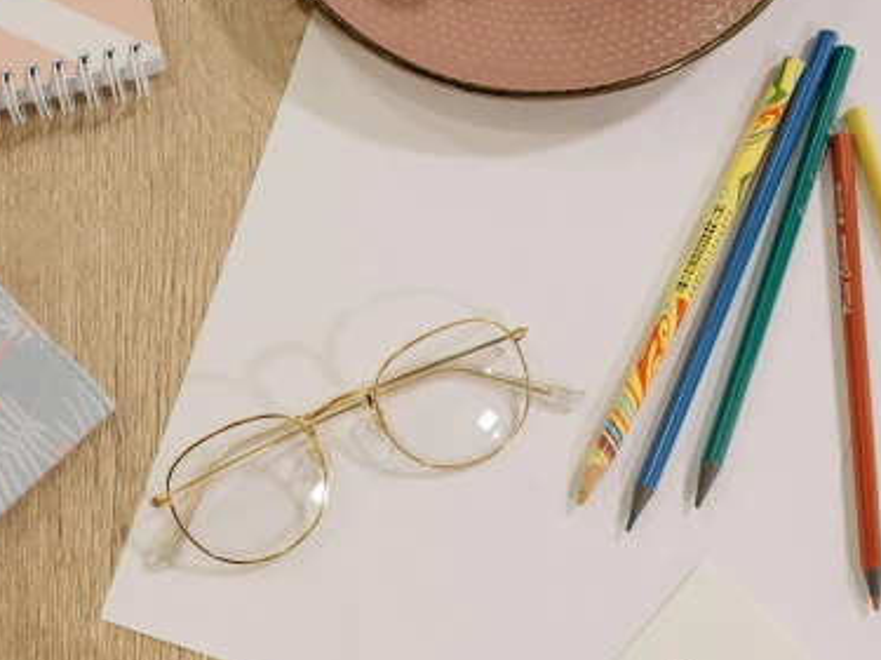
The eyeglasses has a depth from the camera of 23.5 inches.
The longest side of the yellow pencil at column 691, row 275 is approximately 6.2 inches.
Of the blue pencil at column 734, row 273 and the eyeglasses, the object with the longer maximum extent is the blue pencil.
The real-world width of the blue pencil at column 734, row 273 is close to 0.3 inches.
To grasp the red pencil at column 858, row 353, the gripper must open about 0.3 inches.
